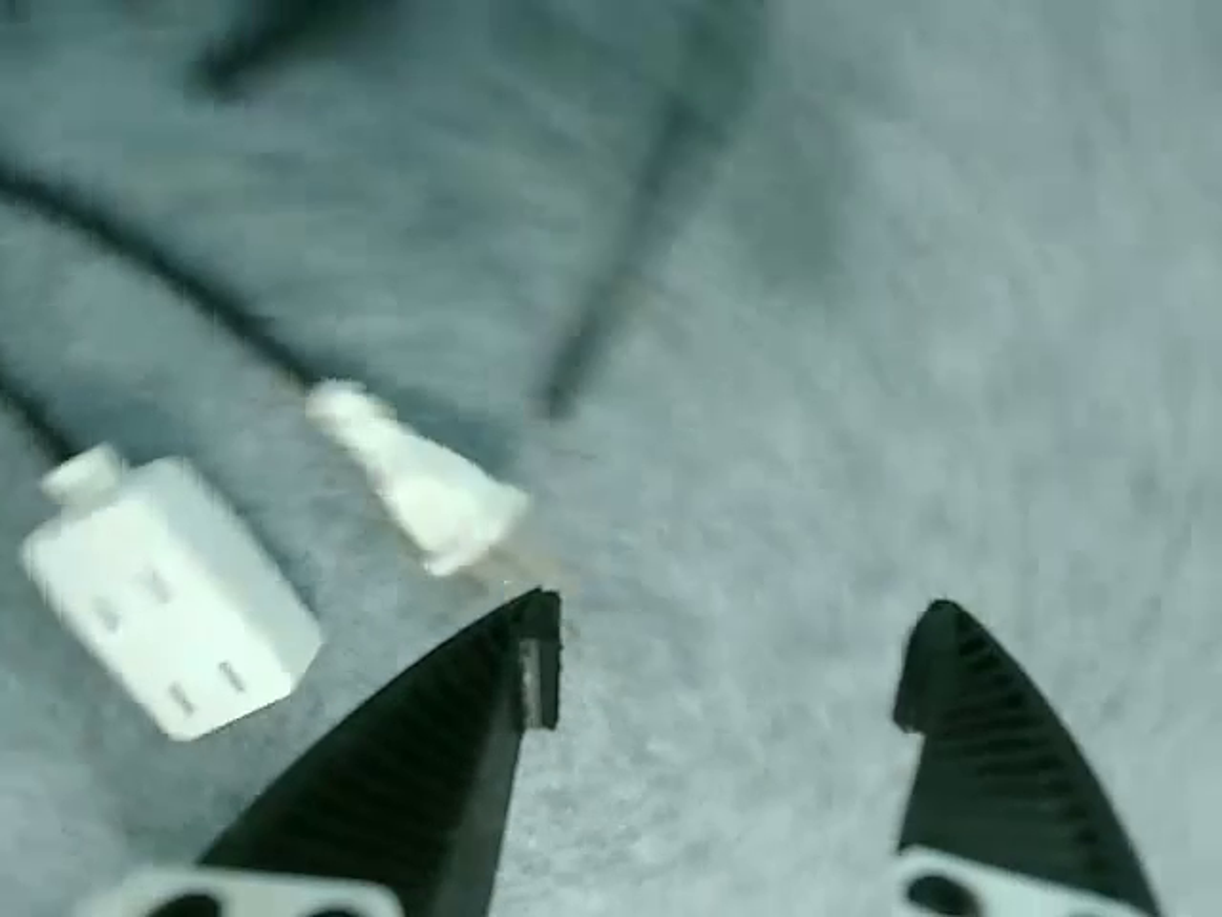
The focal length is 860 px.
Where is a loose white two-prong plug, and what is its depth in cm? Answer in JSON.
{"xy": [424, 493], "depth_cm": 16.0}
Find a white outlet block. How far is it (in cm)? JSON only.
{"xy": [168, 598], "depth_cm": 16.2}
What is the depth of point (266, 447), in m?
0.163
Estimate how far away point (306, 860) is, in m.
0.077
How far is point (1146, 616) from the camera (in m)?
0.183
